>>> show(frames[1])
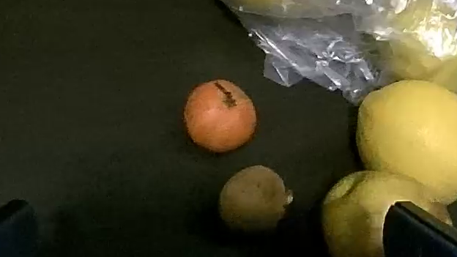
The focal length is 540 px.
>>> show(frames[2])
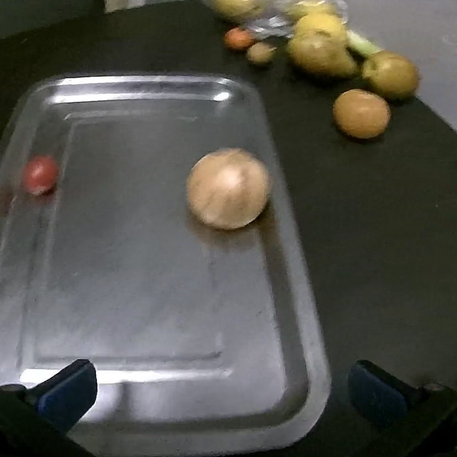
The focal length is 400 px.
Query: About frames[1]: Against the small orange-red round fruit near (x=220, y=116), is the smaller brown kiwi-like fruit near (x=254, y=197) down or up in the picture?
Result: Down.
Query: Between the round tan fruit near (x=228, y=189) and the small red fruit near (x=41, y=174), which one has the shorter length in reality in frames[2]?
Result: The small red fruit.
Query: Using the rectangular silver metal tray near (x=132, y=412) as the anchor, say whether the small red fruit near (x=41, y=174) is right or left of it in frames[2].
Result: Left.
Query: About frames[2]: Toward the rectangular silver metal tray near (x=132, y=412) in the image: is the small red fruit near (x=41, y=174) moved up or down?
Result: Down.
